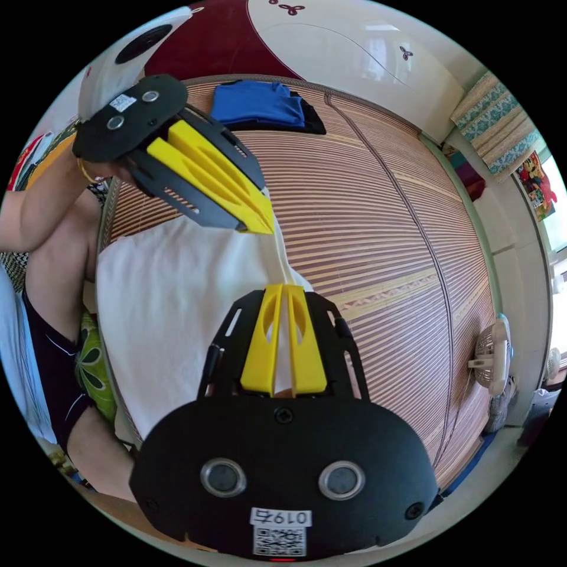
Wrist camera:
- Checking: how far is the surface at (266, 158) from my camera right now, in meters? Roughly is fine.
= 0.37
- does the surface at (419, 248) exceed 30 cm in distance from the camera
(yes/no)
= yes
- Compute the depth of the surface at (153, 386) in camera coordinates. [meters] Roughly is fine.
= 0.23
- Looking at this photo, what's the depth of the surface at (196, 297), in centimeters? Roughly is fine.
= 27
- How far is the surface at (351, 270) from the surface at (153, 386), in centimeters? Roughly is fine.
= 48
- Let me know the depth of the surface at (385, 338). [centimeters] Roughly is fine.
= 33
